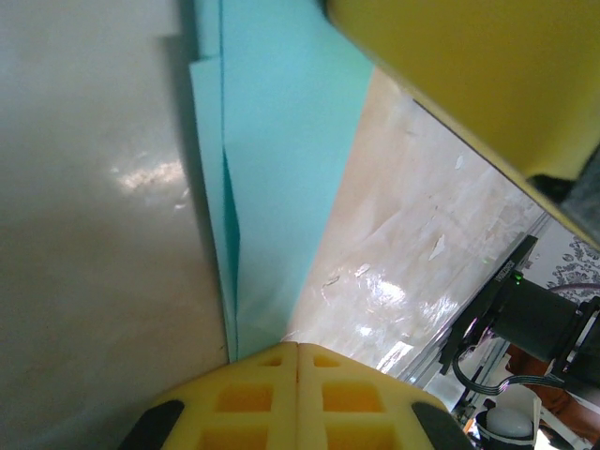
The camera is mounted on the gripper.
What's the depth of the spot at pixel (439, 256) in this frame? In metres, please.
about 0.165 m
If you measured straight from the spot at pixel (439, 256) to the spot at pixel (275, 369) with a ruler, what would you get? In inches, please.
about 4.5 in
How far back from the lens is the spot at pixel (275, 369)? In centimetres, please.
about 7.6 cm
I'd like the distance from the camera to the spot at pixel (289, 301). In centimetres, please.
about 8.4 cm
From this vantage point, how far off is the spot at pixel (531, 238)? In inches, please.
about 16.0 in
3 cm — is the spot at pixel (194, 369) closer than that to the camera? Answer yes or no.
no
